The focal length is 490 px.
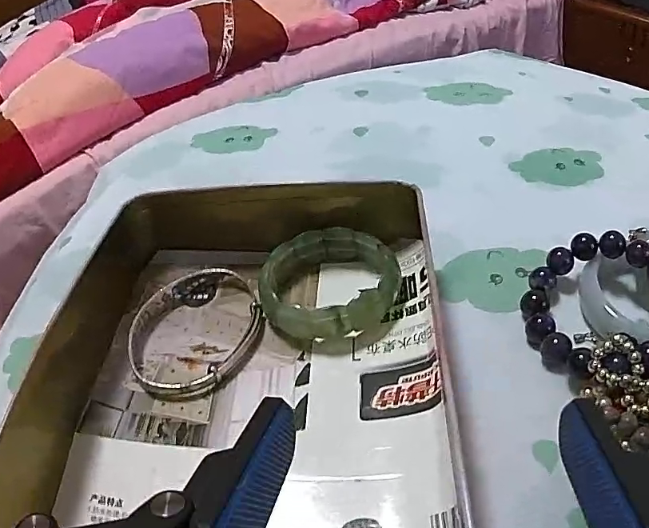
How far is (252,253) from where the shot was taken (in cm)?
25.4

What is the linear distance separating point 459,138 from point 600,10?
53.72 inches

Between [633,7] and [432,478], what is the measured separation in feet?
5.450

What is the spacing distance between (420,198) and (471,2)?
1246 millimetres

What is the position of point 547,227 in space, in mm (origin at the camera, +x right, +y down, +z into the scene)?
(121, -21, 249)

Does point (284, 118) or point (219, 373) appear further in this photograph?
point (284, 118)

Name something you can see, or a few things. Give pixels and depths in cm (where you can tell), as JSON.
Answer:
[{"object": "tin box", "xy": [63, 366], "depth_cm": 17.5}, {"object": "green stone bracelet", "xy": [332, 299]}, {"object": "silver bangle", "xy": [197, 335]}, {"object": "bed", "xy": [181, 47], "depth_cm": 82.6}]

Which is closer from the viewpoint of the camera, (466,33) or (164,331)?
(164,331)

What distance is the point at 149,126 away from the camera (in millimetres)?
782

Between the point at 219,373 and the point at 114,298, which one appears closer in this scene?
the point at 219,373

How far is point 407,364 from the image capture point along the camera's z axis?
7.52 inches

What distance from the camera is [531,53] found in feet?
4.295

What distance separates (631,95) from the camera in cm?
35.1

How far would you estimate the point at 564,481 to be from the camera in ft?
0.478

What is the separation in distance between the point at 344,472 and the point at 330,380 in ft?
0.136

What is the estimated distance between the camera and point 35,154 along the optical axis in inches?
27.26

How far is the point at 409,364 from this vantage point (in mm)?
190

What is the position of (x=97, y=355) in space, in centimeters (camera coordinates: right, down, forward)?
(-10.5, 3.9, 20.4)
